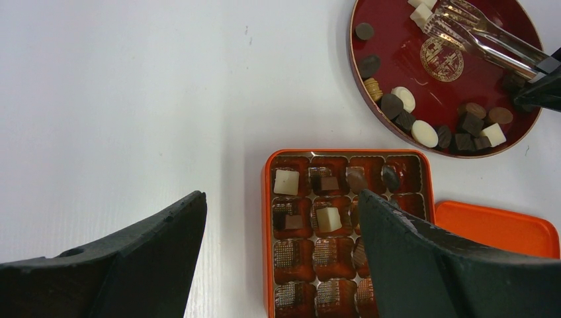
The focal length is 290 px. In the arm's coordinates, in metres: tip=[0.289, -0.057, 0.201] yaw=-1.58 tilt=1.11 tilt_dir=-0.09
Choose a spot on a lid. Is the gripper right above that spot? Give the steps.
Lid: at (511, 231)
Where the gripper would land: (259, 210)
Error right in the picture ≈ 0.338 m
Error up in the picture ≈ -0.030 m
Picture right, in the arm's axes = (cos(yaw), sin(yaw)) = (cos(-1.58), sin(-1.58)) = (-0.009, -1.000)
Picture up, in the arm's axes = (-sin(yaw), cos(yaw)) = (1.000, -0.009)
Move = error right * picture right + error up * picture up = 0.338 * (-0.009, -1.000) + (-0.030) * (1.000, -0.009) = (-0.033, -0.338) m
Target = tip + move = (0.289, -0.057) + (-0.033, -0.338) = (0.256, -0.395) m
Length of the move = sqrt((-0.033)^2 + (-0.338)^2) = 0.340 m
Lined up (within 0.02 m)? 0.340 >= 0.02, so no
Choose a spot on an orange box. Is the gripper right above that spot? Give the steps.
Orange box: at (318, 163)
Where the gripper would land: (259, 210)
Error right in the picture ≈ 0.064 m
Error up in the picture ≈ 0.050 m
Picture right, in the arm's axes = (cos(yaw), sin(yaw)) = (cos(-1.58), sin(-1.58)) = (-0.009, -1.000)
Picture up, in the arm's axes = (-sin(yaw), cos(yaw)) = (1.000, -0.009)
Move = error right * picture right + error up * picture up = 0.064 * (-0.009, -1.000) + 0.050 * (1.000, -0.009) = (0.049, -0.064) m
Target = tip + move = (0.289, -0.057) + (0.049, -0.064) = (0.338, -0.121) m
Length of the move = sqrt(0.049^2 + (-0.064)^2) = 0.081 m
Lined up (within 0.02 m)? 0.081 >= 0.02, so no
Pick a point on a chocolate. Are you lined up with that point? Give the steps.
Chocolate: at (392, 104)
Where the gripper would land: (259, 210)
Error right in the picture ≈ 0.168 m
Error up in the picture ≈ 0.132 m
Picture right, in the arm's axes = (cos(yaw), sin(yaw)) = (cos(-1.58), sin(-1.58)) = (-0.009, -1.000)
Picture up, in the arm's axes = (-sin(yaw), cos(yaw)) = (1.000, -0.009)
Move = error right * picture right + error up * picture up = 0.168 * (-0.009, -1.000) + 0.132 * (1.000, -0.009) = (0.130, -0.169) m
Target = tip + move = (0.289, -0.057) + (0.130, -0.169) = (0.419, -0.226) m
Length of the move = sqrt(0.130^2 + (-0.169)^2) = 0.213 m
Lined up (within 0.02 m)? 0.213 >= 0.02, so no
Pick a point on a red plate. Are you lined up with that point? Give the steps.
Red plate: at (468, 82)
Where the gripper would land: (259, 210)
Error right in the picture ≈ 0.300 m
Error up in the picture ≈ 0.180 m
Picture right, in the arm's axes = (cos(yaw), sin(yaw)) = (cos(-1.58), sin(-1.58)) = (-0.009, -1.000)
Picture up, in the arm's axes = (-sin(yaw), cos(yaw)) = (1.000, -0.009)
Move = error right * picture right + error up * picture up = 0.300 * (-0.009, -1.000) + 0.180 * (1.000, -0.009) = (0.177, -0.302) m
Target = tip + move = (0.289, -0.057) + (0.177, -0.302) = (0.466, -0.359) m
Length of the move = sqrt(0.177^2 + (-0.302)^2) = 0.350 m
Lined up (within 0.02 m)? 0.350 >= 0.02, so no
